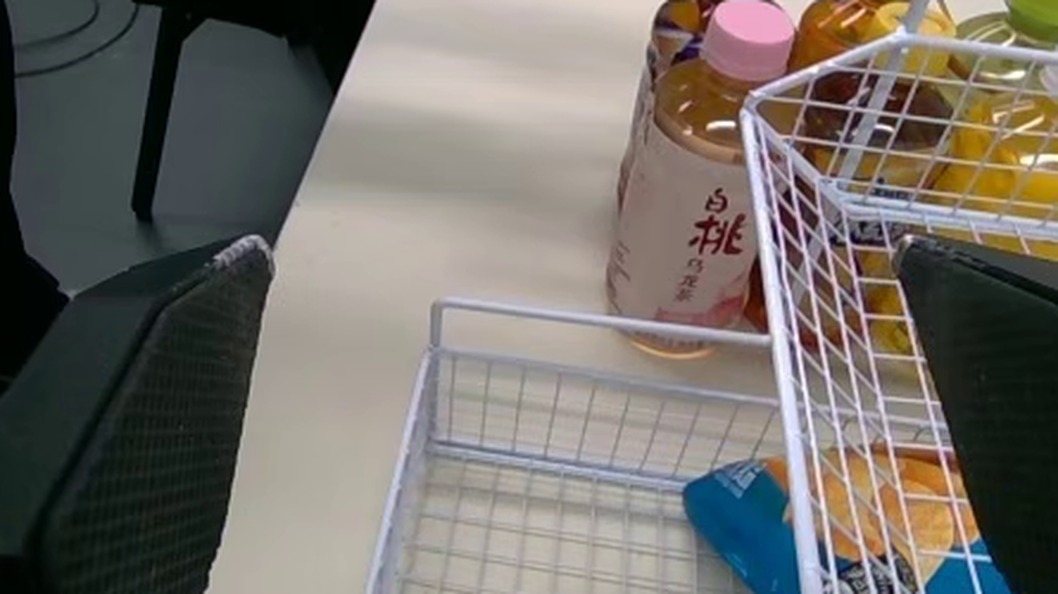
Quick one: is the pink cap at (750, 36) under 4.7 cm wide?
Yes.

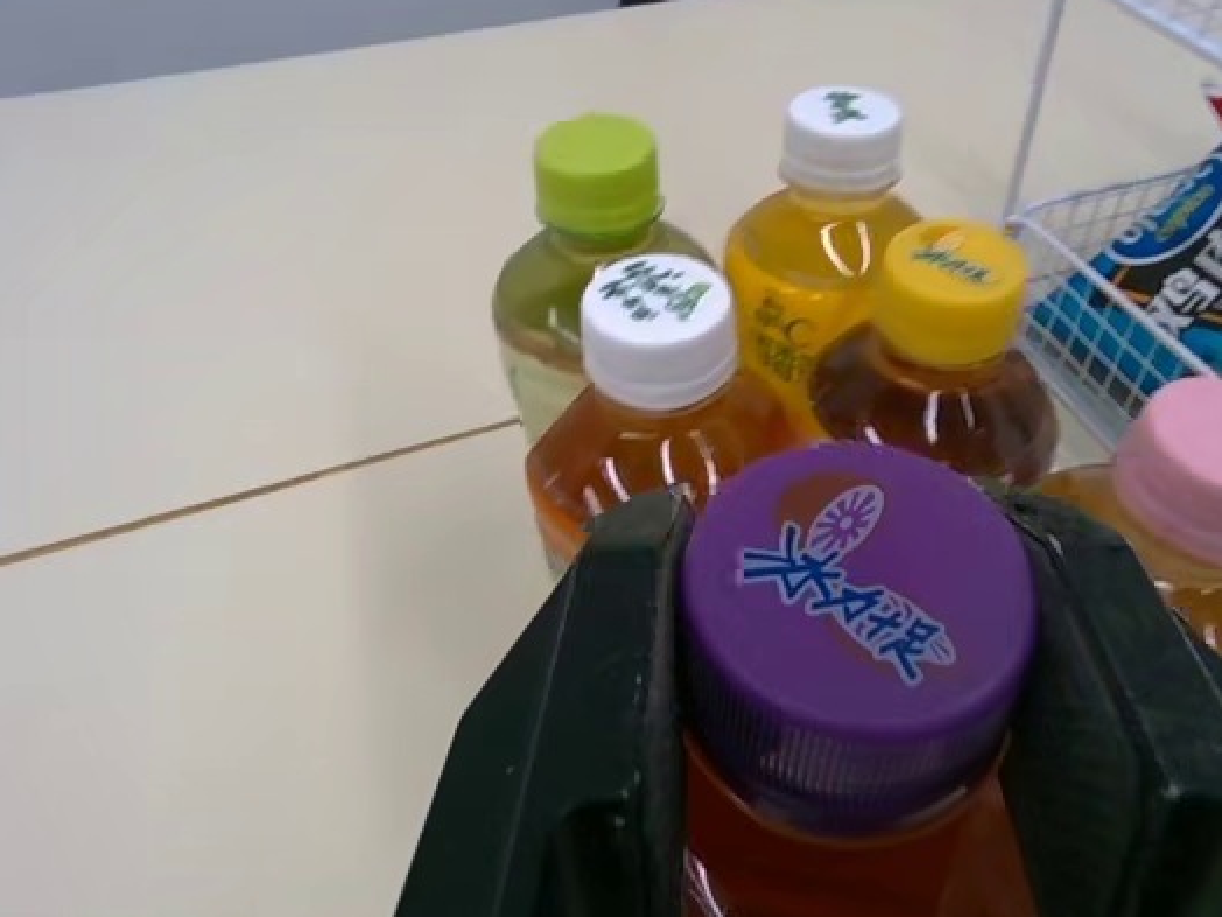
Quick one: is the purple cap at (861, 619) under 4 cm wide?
Yes.

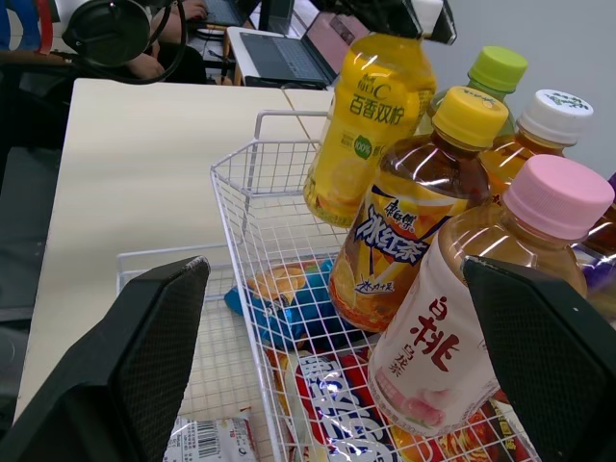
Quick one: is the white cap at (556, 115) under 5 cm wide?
Yes.

